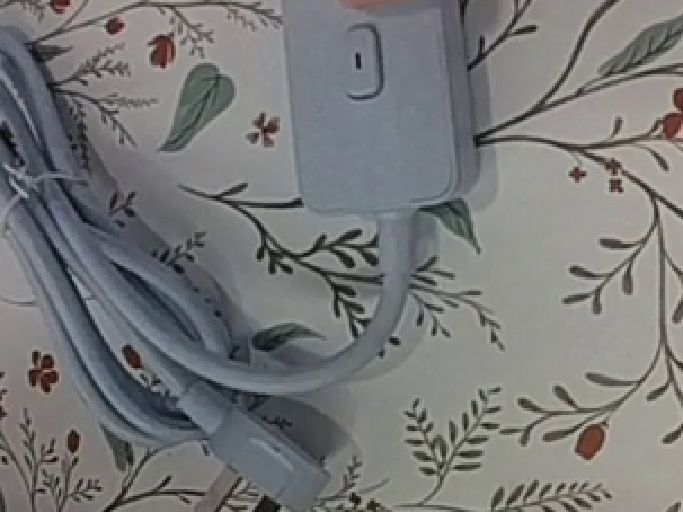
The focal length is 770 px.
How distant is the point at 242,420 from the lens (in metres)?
0.213

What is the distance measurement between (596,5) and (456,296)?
0.090m

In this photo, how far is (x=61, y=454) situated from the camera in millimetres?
286

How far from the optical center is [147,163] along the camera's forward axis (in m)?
0.256

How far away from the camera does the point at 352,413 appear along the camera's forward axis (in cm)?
23.3

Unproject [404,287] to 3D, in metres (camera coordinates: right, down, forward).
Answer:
(0.017, 0.008, 0.204)

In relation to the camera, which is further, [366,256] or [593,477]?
[366,256]

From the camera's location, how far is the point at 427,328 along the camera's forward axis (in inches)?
8.68

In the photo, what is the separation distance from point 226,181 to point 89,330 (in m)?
0.063

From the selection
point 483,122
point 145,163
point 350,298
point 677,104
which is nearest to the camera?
point 677,104

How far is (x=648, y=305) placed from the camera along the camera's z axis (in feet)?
0.639

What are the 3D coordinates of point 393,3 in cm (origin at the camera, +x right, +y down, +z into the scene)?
(1.2, -6.4, 18.7)

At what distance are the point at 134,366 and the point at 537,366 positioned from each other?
14.0 centimetres

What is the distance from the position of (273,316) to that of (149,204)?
0.059 metres

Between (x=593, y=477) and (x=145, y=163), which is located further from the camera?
(x=145, y=163)

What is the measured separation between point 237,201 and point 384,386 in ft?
0.242

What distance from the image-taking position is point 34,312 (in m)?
0.284

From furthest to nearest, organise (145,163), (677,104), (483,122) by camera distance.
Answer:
(145,163)
(483,122)
(677,104)

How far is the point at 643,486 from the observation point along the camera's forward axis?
19.8 cm

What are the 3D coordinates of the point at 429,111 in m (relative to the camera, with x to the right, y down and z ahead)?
(0.021, -0.036, 0.187)

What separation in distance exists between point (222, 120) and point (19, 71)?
0.089 meters

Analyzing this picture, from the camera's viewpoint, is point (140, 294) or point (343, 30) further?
point (140, 294)

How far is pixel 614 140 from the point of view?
195mm
